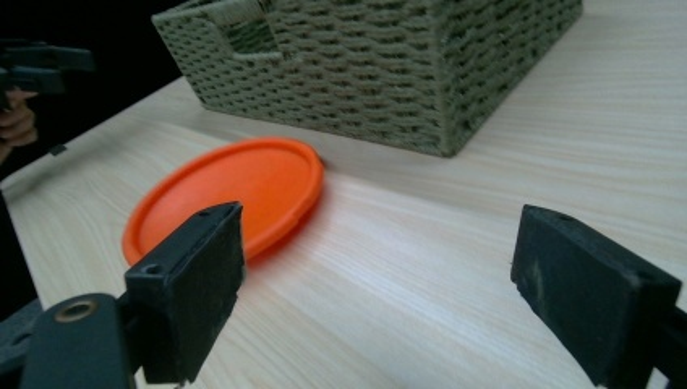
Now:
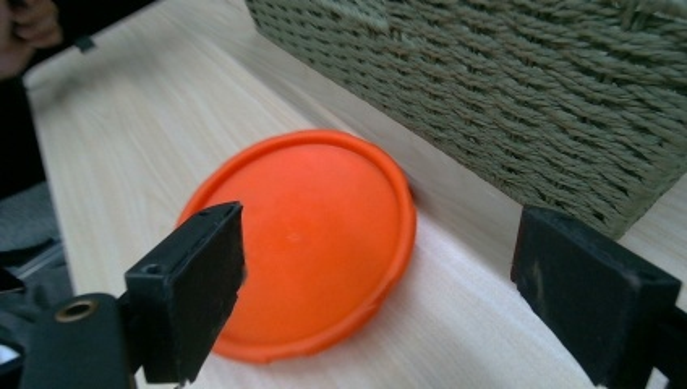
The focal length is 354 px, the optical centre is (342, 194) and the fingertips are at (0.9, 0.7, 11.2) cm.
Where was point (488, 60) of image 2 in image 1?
[337, 45]
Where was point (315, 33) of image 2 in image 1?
[241, 84]
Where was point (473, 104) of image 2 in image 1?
[343, 81]
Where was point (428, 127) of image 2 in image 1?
[327, 118]
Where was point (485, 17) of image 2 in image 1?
[326, 18]
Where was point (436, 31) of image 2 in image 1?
[306, 41]
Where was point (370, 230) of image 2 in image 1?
[291, 190]
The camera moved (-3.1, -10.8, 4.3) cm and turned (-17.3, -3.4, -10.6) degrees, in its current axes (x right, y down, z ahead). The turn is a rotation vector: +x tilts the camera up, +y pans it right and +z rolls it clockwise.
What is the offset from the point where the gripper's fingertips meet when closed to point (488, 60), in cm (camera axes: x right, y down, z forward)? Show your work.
Same point in image 1: (337, 45)
Lens distortion: small
Corrected for the turn = (337, 45) rotated by (17.3, 3.4, 10.6) degrees = (404, -100)
Shift in y = -100 - 60 = -160 px
Pixels from centre = -100 - 194 = -294 px
Depth = (focal length × move down - pixels from centre × move ahead) / shift = (354 × (-10.8) - (-294) × 4.3) / (-160) = (-3823.2 - (-1264.2)) / (-160) = -2559 / (-160) = 16.0 cm
Right of the camera = (x - centre x) × depth / focal length = (488 - 342) × 16.0 / 354 = 6.6 cm
Down from the camera = (y - centre y) × depth / focal length = (60 - 194) × 16.0 / 354 = -6.1 cm
From the fingertips = (right, down, depth) - fingertips = (6.6, -6.1, 16.0) - (0.9, 0.7, 11.2) = (5.7, -6.8, 4.8) cm
Is that point where the fingertips would close? no
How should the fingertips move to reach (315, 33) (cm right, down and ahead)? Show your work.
Same point in image 1: (241, 84)
Lens distortion: small
Corrected for the turn = (241, 84) rotated by (17.3, 3.4, 10.6) degrees = (285, -65)
Shift in y = -65 - 33 = -98 px
Pixels from centre = -65 - 194 = -259 px
Depth = (focal length × move down - pixels from centre × move ahead) / shift = (354 × (-10.8) - (-259) × 4.3) / (-98) = (-3823.2 - (-1113.7)) / (-98) = -2709.5 / (-98) = 27.6 cm
Right of the camera = (x - centre x) × depth / focal length = (315 - 342) × 27.6 / 354 = -2.1 cm
Down from the camera = (y - centre y) × depth / focal length = (33 - 194) × 27.6 / 354 = -12.6 cm
From the fingertips = (right, down, depth) - fingertips = (-2.1, -12.6, 27.6) - (0.9, 0.7, 11.2) = (-3.0, -13.3, 16.4) cm
Is that point where the fingertips would close? no
